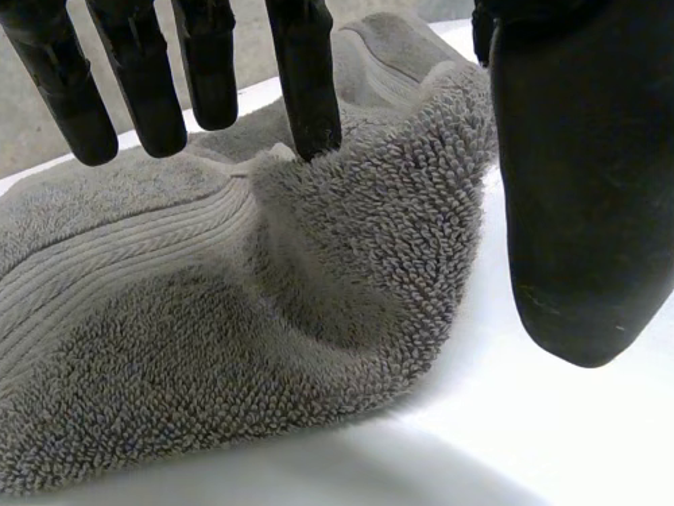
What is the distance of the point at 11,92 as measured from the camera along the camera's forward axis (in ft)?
1.89

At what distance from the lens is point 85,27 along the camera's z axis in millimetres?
613

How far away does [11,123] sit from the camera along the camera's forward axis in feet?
1.91

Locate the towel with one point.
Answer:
[208, 323]

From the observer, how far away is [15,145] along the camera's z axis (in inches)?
23.19

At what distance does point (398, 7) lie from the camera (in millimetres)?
955

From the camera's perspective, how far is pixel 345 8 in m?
0.88
